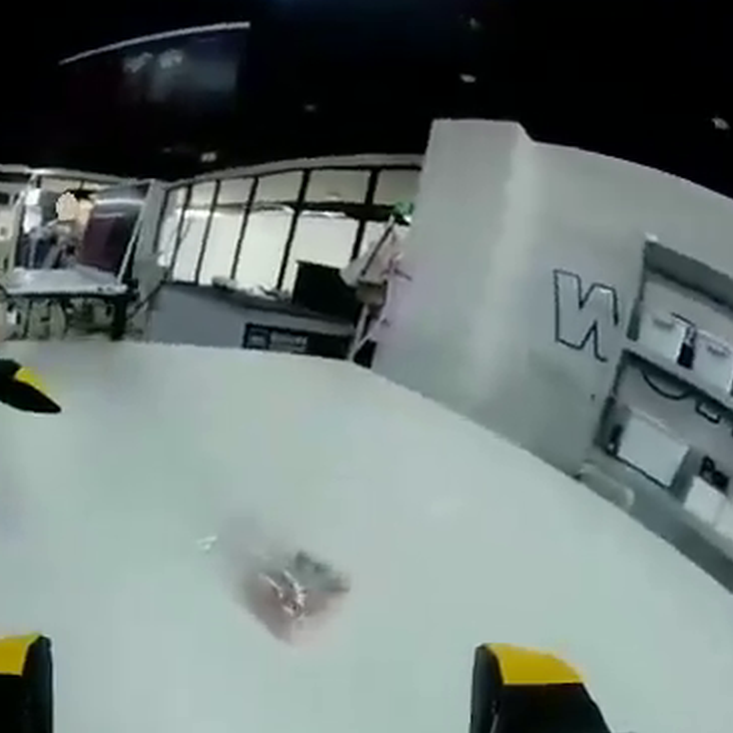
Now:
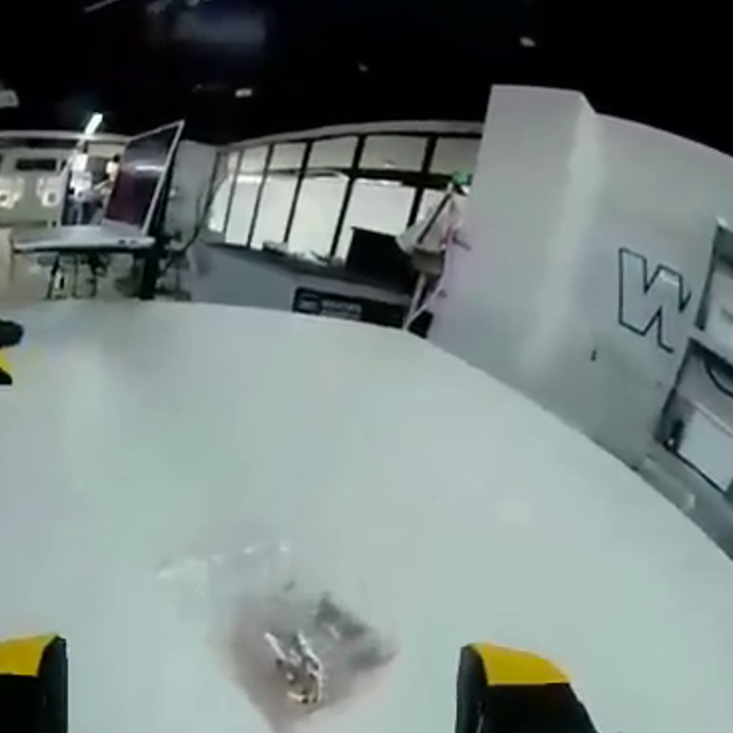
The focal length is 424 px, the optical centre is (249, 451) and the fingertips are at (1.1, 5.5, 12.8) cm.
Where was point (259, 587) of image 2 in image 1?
[257, 555]
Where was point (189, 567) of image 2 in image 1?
[201, 548]
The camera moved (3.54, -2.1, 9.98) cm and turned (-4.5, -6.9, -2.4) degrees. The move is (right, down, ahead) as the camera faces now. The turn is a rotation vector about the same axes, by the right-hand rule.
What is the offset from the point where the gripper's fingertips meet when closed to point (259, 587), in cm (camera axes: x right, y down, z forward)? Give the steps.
Same point in image 1: (257, 555)
Lens distortion: small
With the camera's turn undone = (257, 555) rotated by (4.5, 6.9, 2.4) degrees = (304, 522)
Shift in y = 522 - 587 = -65 px
Pixels from centre = 522 - 451 = 71 px
Depth = (focal length * move down - pixels from centre * move ahead) / shift = (424 * (-2.1) - 71 * 9.98) / (-65) = (-890.4 - 708.58) / (-65) = -1598.98 / (-65) = 24.6 cm
Right of the camera: about 0.6 cm
Down from the camera: about 8.2 cm
Offset = (right, down, depth) - fingertips = (0.6, 8.2, 24.6) - (1.1, 5.5, 12.8) = (-0.5, 2.7, 11.8) cm
Between the fingers? no
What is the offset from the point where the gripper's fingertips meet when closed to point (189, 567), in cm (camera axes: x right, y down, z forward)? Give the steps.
Same point in image 1: (201, 548)
Lens distortion: small
With the camera's turn undone = (201, 548) rotated by (4.5, 6.9, 2.4) degrees = (249, 512)
Shift in x = 249 - 189 = 60 px
Pixels from centre = 249 - 249 = 0 px
Depth = (focal length * move right - pixels from centre * move ahead) / shift = (424 * 3.54 - 0 * 9.98) / 60 = (1500.96 - 0) / 60 = 1500.96 / 60 = 25.0 cm
Right of the camera: about -3.7 cm
Down from the camera: about 7.1 cm
Offset = (right, down, depth) - fingertips = (-3.7, 7.1, 25.0) - (1.1, 5.5, 12.8) = (-4.8, 1.6, 12.2) cm
Between the fingers? no
